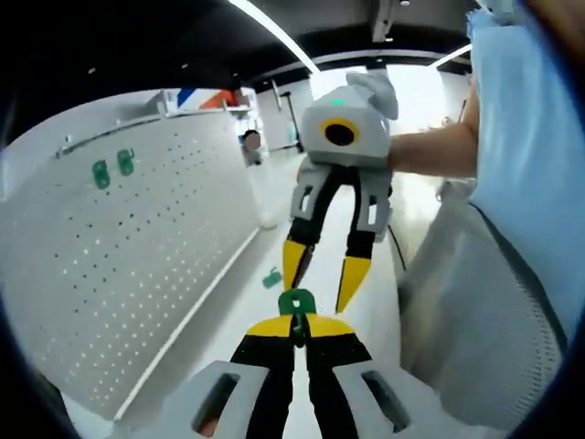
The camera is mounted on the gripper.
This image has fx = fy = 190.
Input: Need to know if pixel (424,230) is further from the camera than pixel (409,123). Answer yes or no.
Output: No
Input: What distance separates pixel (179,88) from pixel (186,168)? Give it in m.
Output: 3.71 meters
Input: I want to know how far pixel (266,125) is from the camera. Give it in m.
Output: 4.59 meters
